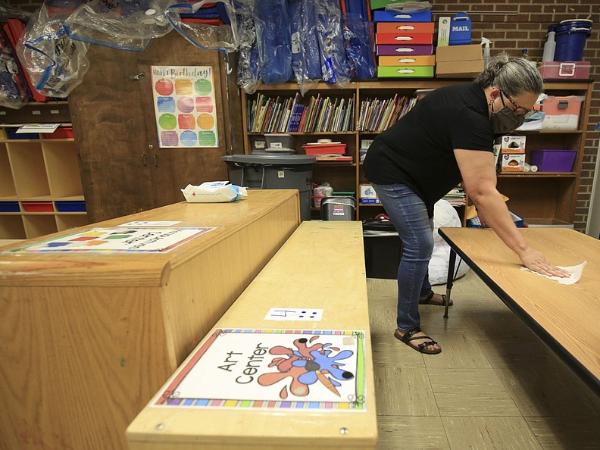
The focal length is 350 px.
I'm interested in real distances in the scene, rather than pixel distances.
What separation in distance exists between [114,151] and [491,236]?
266 cm

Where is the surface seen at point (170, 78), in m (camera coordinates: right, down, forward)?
(-0.96, -1.09, 2.59)

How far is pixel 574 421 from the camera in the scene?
1.27 m

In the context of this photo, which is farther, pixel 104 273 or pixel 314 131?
pixel 314 131

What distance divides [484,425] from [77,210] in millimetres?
3323

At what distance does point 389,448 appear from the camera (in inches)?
45.9

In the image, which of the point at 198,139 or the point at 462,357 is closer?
the point at 462,357

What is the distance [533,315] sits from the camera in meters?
0.88

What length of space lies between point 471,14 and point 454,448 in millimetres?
3320

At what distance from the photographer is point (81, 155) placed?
273 cm

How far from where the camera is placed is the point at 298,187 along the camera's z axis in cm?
259

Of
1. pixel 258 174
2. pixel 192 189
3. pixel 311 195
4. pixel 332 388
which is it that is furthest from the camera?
pixel 311 195

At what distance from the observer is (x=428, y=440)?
47.1 inches

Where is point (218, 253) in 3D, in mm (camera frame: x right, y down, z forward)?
(-210, 73, 899)

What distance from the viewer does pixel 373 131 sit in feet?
9.70

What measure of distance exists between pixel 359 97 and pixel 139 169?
1913 millimetres

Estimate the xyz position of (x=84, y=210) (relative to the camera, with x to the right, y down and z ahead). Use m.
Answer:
(-1.90, -0.12, 3.08)

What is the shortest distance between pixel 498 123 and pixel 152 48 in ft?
7.74

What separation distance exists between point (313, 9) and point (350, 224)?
181 cm

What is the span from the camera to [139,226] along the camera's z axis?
983mm

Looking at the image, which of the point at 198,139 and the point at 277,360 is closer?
the point at 277,360

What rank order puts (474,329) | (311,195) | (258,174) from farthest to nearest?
(311,195) → (258,174) → (474,329)

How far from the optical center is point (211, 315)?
0.87m
